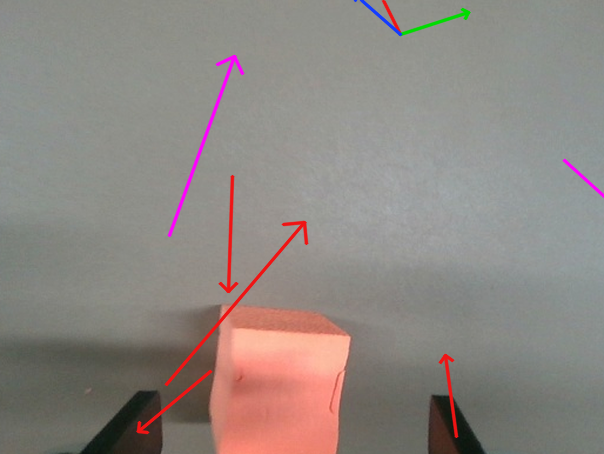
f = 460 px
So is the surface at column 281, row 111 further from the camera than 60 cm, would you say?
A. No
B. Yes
A
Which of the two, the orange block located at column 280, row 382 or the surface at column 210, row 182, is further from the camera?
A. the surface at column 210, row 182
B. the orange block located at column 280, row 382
A
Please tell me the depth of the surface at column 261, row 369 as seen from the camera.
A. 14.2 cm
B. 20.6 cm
B
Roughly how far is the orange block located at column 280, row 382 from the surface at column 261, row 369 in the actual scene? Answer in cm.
1.1 cm
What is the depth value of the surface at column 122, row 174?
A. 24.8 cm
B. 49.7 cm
A
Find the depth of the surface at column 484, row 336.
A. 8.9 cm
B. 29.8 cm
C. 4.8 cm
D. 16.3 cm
B
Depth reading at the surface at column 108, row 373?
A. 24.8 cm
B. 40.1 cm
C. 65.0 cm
A
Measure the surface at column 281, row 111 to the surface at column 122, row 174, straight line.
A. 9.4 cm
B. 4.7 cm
A
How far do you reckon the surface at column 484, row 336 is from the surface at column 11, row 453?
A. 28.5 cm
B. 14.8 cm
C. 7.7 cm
A
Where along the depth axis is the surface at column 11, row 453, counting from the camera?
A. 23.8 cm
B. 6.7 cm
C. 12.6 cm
A
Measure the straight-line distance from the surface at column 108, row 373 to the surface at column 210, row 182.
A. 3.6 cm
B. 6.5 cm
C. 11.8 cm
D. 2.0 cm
C
